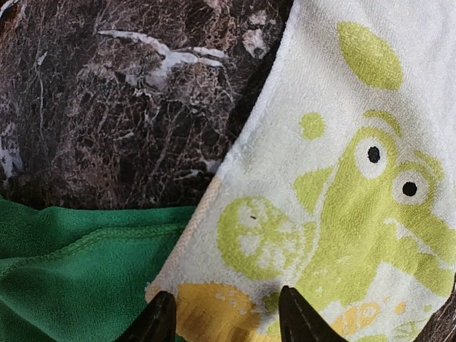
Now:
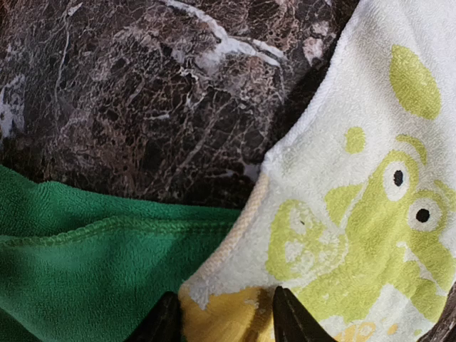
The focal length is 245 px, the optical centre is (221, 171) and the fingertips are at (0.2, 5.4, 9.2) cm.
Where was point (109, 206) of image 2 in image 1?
[97, 220]
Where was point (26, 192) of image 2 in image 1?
[29, 219]
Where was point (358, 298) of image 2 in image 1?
[352, 280]
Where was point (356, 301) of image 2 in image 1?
[351, 283]
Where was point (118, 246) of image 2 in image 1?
[108, 253]
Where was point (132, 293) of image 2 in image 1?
[128, 293]
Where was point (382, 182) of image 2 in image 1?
[355, 162]
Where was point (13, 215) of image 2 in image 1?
[22, 239]
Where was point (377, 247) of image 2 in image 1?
[361, 227]
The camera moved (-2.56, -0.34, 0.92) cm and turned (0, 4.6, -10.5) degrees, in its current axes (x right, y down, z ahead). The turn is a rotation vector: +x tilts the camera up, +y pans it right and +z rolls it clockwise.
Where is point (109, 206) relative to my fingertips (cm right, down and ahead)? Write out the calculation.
Match in image 1: (97, 220)
Lens distortion: too large to triangulate
Estimated depth ~ 9.2 cm
Right of the camera ~ -4.6 cm
Down from the camera ~ 1.4 cm
Offset = (right, down, depth) - fingertips = (-4.6, 1.4, 9.2) - (0.2, 5.4, 9.2) = (-4.8, -4.0, 0.0) cm
If I closed now, would that point be between the fingertips? no
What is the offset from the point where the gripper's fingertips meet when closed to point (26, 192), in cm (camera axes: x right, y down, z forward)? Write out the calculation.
Match in image 1: (29, 219)
Lens distortion: too large to triangulate
Estimated depth ~ 8.1 cm
Right of the camera ~ -8.4 cm
Down from the camera ~ 0.9 cm
Offset = (right, down, depth) - fingertips = (-8.4, 0.9, 8.1) - (0.2, 5.4, 9.2) = (-8.6, -4.5, -1.1) cm
If I closed now, would that point be between the fingertips? no
